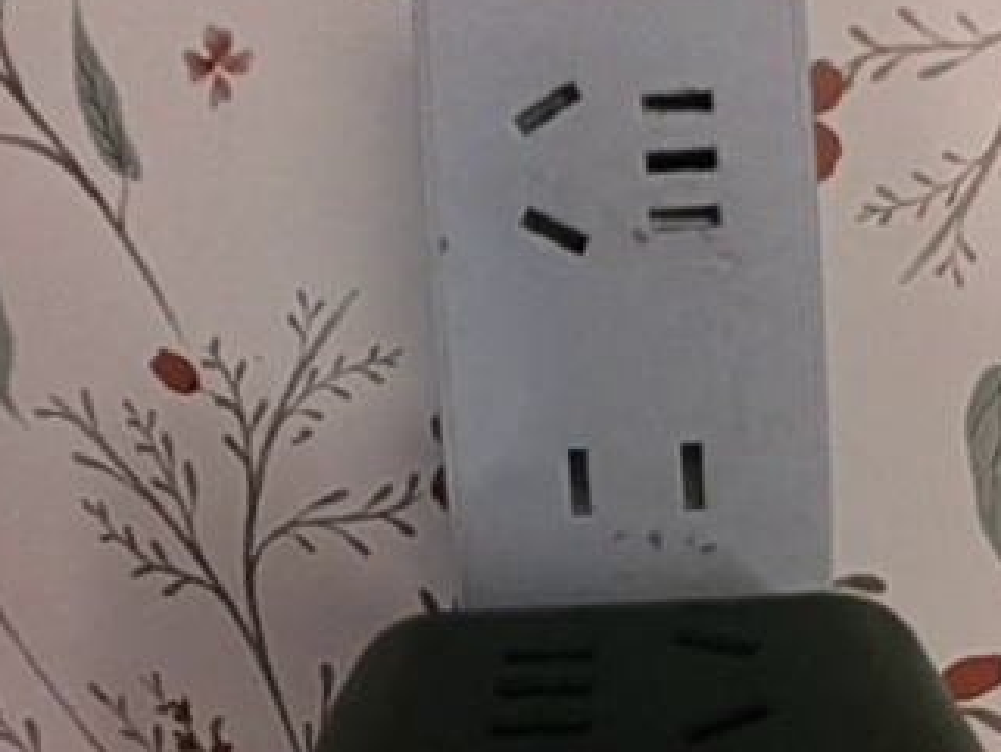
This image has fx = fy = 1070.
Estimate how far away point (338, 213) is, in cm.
14.1
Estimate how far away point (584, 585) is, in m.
0.121
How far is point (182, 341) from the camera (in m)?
0.144
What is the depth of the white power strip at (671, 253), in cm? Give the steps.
True size ≈ 4.3 cm
Edges: (430, 271), (819, 242)
Size in pixels = sqrt((819 - 430)^2 + (271 - 242)^2) = 390 px
Depth = focal length * true size / size in pixels = 1070 * 4.3 / 390 = 11.8 cm
